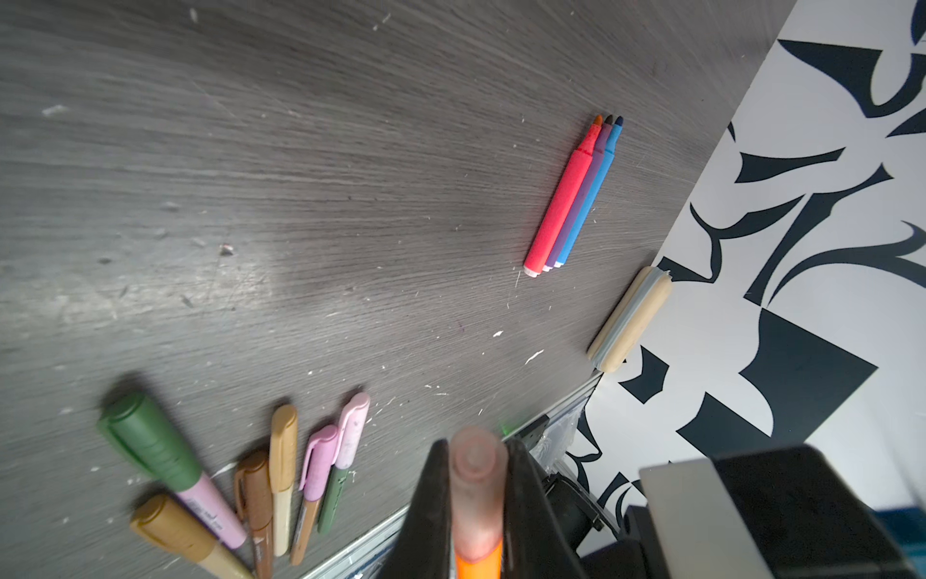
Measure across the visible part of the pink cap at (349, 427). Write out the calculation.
Physical size ~ 5.6 cm
Opposite edges: (338, 468), (360, 392)
Apparent size = sqrt((360 - 338)**2 + (468 - 392)**2) = 79 px
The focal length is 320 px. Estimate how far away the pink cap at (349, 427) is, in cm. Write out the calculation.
Distance from the camera = focal length * physical size / apparent size = 320 * 5.6 / 79 = 22.7 cm
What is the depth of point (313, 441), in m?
0.203
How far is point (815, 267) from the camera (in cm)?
46.3
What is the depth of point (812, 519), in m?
0.074
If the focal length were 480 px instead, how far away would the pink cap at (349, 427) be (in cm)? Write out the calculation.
Distance from the camera = focal length * physical size / apparent size = 480 * 5.6 / 79 = 34.0 cm
